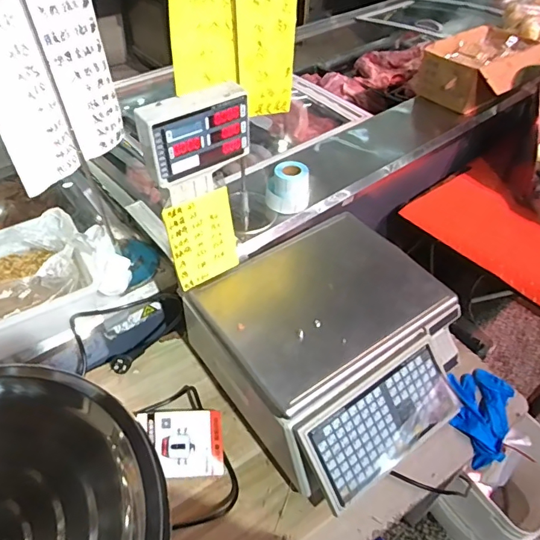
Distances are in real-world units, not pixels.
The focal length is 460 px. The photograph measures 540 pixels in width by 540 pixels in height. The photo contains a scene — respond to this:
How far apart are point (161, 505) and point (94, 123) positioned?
1.857ft

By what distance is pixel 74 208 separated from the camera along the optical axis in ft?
4.471

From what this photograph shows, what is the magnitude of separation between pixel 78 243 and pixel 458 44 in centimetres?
133.9

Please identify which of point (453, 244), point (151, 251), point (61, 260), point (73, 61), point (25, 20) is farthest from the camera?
point (453, 244)

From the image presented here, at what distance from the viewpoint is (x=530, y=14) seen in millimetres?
1459

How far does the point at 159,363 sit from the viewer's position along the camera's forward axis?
2.868 ft

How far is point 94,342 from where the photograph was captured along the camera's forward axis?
85.9 centimetres

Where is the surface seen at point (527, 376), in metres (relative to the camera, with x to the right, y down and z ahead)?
(0.957, 0.395, 1.689)

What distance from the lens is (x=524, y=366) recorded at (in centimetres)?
173.0

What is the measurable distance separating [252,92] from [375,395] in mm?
572

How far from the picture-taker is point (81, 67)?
0.670 m

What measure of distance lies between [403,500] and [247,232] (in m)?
0.580

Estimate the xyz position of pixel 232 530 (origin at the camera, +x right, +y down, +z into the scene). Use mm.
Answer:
(-56, 389, 680)

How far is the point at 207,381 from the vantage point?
2.782ft

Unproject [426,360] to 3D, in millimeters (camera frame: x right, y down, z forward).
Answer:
(248, 143, 720)

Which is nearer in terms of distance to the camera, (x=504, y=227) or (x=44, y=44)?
(x=44, y=44)

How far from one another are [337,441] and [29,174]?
1.919ft

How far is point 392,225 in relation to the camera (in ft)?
4.779

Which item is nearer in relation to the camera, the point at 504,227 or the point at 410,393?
the point at 410,393

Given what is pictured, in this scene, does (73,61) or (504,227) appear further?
(504,227)

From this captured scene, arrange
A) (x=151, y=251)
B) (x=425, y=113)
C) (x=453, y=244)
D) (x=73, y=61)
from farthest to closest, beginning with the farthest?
(x=425, y=113) > (x=453, y=244) > (x=151, y=251) > (x=73, y=61)

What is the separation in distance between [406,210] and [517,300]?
0.953m

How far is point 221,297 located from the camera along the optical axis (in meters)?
0.742
